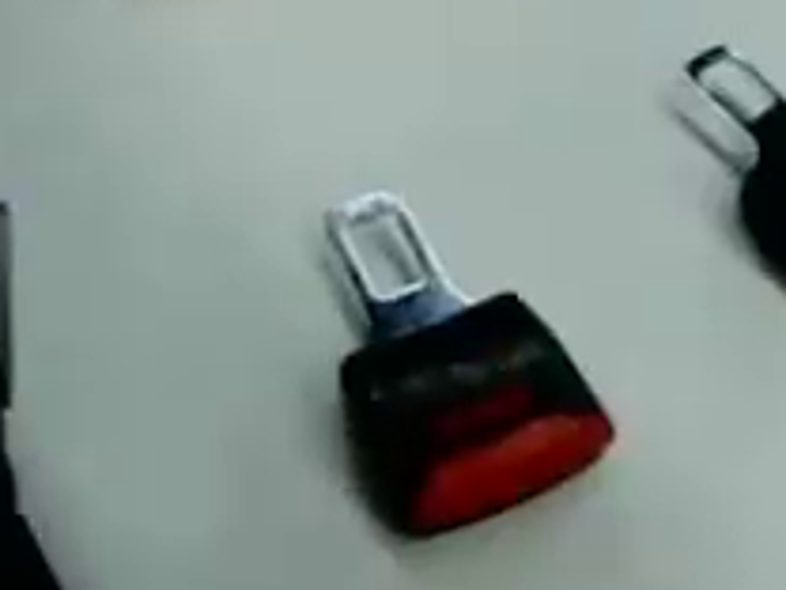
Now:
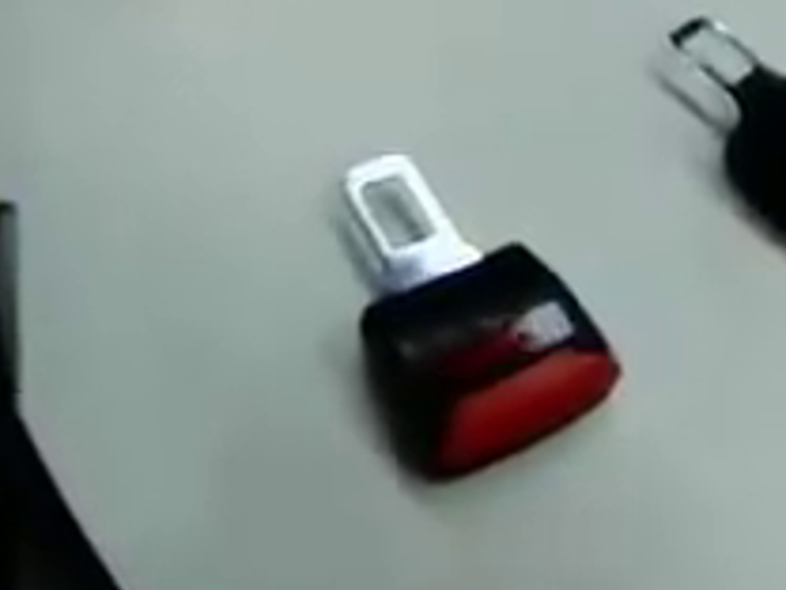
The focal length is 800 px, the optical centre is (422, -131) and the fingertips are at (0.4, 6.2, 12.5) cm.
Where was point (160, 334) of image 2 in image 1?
[138, 371]
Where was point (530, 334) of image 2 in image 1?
[519, 394]
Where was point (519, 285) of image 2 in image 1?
[510, 338]
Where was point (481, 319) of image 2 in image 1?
[468, 374]
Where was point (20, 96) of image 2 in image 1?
[9, 113]
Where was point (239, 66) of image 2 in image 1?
[232, 87]
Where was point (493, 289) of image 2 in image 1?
[482, 341]
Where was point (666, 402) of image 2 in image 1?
[666, 463]
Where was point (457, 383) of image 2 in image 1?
[440, 442]
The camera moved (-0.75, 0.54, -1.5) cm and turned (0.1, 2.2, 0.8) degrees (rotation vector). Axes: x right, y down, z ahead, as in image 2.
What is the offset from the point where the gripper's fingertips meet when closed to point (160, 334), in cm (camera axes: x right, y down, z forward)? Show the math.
Match in image 1: (138, 371)
Lens distortion: too large to triangulate
Depth ≈ 17.0 cm
Right of the camera ≈ -6.6 cm
Down from the camera ≈ 11.8 cm
From the fingertips = (right, down, depth) − fingertips = (-6.6, 11.8, 17.0) − (0.4, 6.2, 12.5) = (-7.0, 5.6, 4.5) cm
Between the fingers? no
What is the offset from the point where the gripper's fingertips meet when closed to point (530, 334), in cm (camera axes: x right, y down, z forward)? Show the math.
Match in image 1: (519, 394)
Lens distortion: too large to triangulate
Depth ≈ 15.2 cm
Right of the camera ≈ 2.4 cm
Down from the camera ≈ 10.1 cm
From the fingertips = (right, down, depth) − fingertips = (2.4, 10.1, 15.2) − (0.4, 6.2, 12.5) = (2.0, 3.9, 2.7) cm
Between the fingers? no
